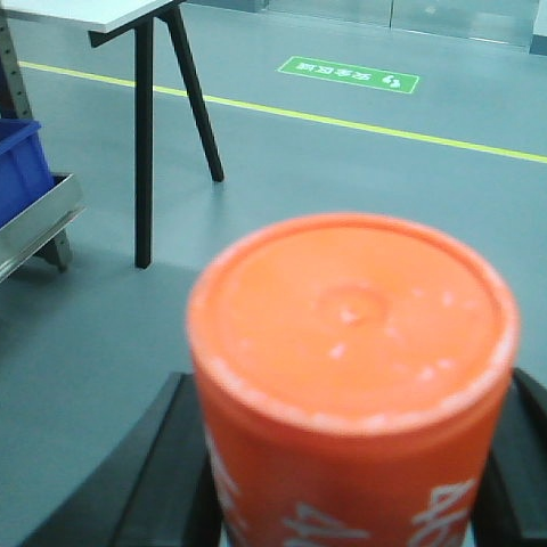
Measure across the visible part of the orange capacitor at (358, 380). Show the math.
Physical span: about 4.5 cm
Opposite edges: (195, 380), (511, 380)
Apparent span = 511 - 195 = 316 px
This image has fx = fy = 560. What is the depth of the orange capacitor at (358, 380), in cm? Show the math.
Distance from the camera = focal length * physical span / apparent span = 560 * 4.5 / 316 = 8.0 cm
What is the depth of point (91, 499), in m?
0.079
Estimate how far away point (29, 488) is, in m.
1.124
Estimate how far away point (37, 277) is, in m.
1.622
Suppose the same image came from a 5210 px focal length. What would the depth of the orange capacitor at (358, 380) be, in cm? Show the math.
Distance from the camera = focal length * physical span / apparent span = 5210 * 4.5 / 316 = 74.2 cm
